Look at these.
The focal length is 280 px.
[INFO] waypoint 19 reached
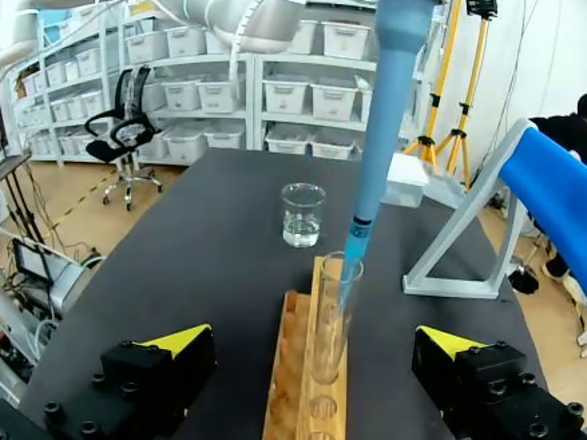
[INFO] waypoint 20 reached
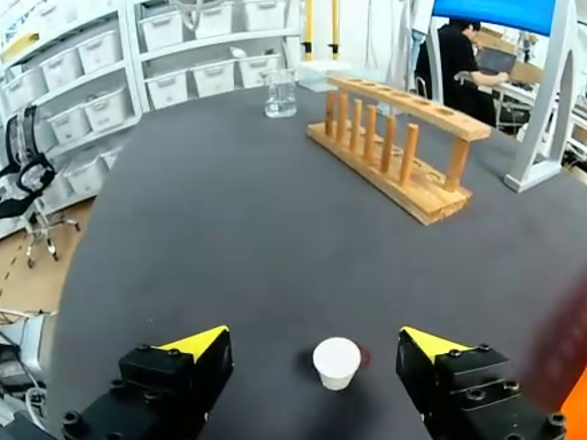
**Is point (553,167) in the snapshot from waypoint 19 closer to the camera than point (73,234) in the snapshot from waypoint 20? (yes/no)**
yes

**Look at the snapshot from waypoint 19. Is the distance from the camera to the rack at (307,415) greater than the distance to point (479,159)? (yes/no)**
no

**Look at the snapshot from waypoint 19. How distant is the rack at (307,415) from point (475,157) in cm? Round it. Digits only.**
264

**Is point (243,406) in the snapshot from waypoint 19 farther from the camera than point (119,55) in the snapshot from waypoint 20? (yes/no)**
no

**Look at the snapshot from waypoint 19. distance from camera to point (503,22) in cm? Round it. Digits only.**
136

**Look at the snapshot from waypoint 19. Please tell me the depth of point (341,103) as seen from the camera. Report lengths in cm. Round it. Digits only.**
166

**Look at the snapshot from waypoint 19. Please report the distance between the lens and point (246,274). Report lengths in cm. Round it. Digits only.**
40

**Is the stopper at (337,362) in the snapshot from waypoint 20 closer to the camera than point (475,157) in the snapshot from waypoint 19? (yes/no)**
yes

